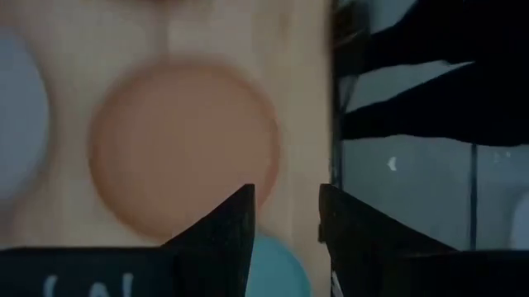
[request] Does the TCP fall short of the tan plate at pixel (183, 148) after 40 cm along its heading? Yes or no?
[reply] no
[request] How much do the fingers need to go left or right to get in line with the tan plate at pixel (183, 148)?
[reply] 9.7 cm left
